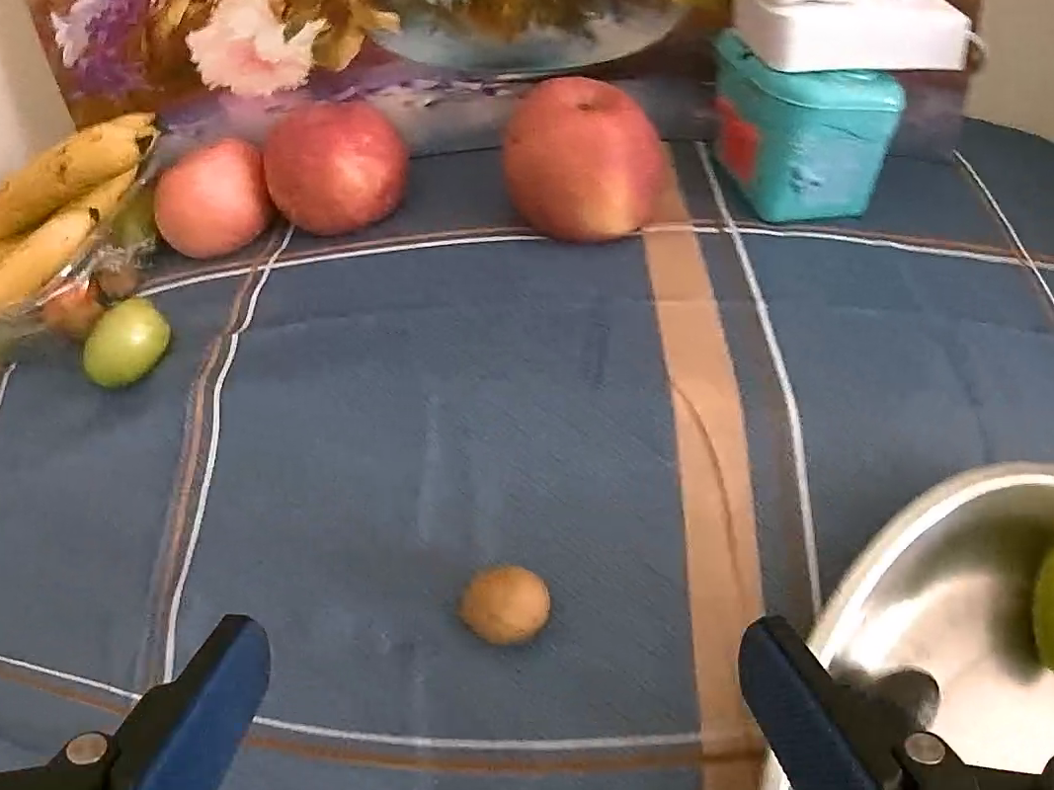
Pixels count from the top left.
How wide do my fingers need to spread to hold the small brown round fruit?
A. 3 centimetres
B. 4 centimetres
A
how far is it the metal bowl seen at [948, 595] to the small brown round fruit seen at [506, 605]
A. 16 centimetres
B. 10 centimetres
A
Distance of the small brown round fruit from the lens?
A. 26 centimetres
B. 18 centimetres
B
